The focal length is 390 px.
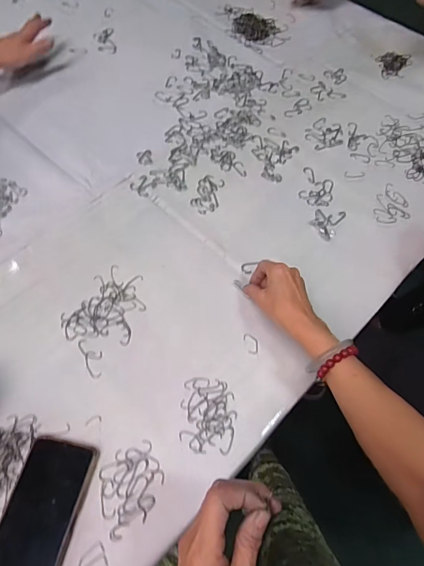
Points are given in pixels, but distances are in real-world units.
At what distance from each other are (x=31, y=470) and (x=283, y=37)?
0.95 m

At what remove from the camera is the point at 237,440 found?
467 mm

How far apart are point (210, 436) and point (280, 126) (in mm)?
574

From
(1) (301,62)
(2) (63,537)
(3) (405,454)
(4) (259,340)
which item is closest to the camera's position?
(3) (405,454)

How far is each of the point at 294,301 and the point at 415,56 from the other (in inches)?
27.48

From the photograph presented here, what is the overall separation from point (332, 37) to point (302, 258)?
599mm

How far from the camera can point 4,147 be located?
2.351 feet

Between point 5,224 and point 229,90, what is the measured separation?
1.608ft

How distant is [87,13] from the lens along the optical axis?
93.8cm

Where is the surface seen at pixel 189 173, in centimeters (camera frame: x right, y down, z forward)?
(-3.8, -18.8, 69.0)

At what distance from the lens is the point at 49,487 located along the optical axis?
1.438 feet

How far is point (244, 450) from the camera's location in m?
0.46

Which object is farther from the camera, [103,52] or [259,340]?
[103,52]

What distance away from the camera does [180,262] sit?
1.962 feet

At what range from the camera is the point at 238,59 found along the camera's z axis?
33.35 inches

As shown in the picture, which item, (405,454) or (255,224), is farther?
(255,224)

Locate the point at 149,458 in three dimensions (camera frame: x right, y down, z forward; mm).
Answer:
(-75, 213, 459)

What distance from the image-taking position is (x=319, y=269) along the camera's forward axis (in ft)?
1.95

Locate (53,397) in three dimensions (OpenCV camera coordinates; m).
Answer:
(-0.203, 0.148, 0.499)

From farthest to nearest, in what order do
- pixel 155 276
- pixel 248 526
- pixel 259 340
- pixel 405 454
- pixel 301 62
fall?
pixel 301 62 → pixel 155 276 → pixel 259 340 → pixel 405 454 → pixel 248 526

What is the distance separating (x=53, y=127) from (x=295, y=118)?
450mm

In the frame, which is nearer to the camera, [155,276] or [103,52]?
[155,276]

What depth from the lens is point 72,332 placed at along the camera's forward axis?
544 millimetres
